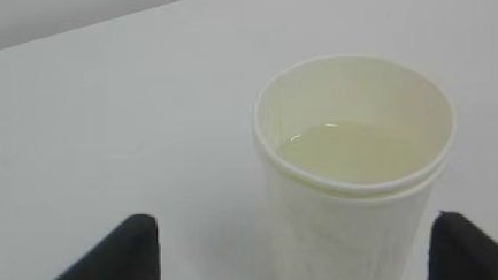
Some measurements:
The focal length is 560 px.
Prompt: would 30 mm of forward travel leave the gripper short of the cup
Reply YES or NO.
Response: YES.

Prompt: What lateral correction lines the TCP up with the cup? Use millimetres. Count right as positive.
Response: +17

